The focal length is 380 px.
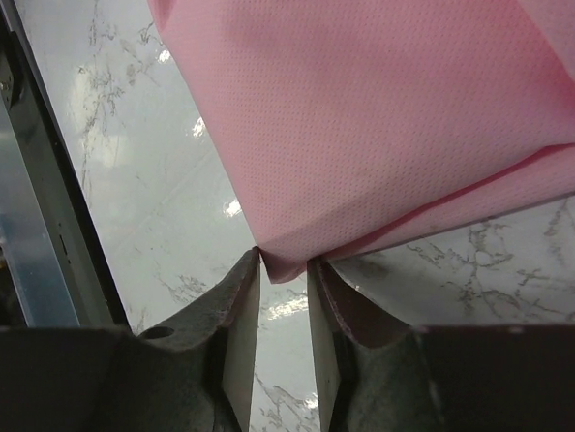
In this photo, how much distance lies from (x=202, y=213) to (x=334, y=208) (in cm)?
11.5

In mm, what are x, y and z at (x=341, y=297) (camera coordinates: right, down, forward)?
(14, 21, 98)

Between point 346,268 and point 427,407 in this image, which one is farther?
point 346,268

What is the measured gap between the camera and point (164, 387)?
4.8 cm

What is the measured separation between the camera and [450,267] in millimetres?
117

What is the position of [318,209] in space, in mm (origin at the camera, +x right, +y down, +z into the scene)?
(10, -2, 118)

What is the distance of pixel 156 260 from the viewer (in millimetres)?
270

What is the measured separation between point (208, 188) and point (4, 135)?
0.502 metres

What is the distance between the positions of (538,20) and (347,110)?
0.151ft

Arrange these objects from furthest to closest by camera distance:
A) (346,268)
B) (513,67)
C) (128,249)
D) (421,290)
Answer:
(128,249) > (346,268) > (421,290) > (513,67)

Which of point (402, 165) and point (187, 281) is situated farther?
point (187, 281)

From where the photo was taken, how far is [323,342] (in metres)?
0.092

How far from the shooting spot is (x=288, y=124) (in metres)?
0.114

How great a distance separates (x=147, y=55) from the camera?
0.217 metres

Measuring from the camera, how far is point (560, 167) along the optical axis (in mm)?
84

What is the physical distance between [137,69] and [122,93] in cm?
3.0

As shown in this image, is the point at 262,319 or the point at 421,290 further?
the point at 262,319

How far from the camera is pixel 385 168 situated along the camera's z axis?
0.100m

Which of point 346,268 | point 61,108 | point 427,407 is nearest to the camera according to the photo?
point 427,407

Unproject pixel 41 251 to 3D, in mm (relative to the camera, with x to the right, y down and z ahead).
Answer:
(-341, 49, 521)

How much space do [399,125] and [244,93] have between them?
0.169ft

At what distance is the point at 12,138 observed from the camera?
50.5cm

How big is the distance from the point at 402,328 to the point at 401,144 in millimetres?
46
